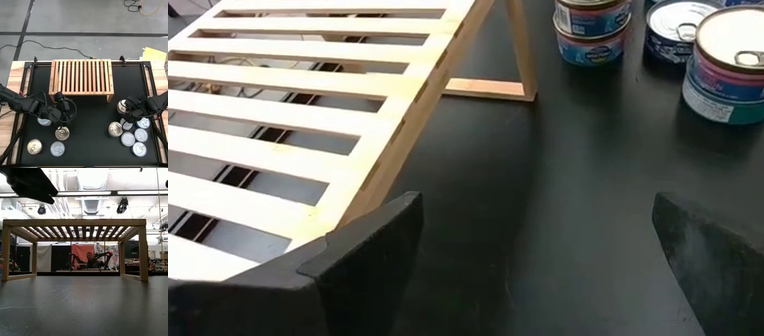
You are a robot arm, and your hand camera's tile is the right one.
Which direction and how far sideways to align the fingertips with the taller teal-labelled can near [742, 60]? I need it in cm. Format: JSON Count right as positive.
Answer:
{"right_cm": 18.2}
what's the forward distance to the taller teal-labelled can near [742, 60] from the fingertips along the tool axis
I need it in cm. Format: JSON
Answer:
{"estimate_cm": 19.5}
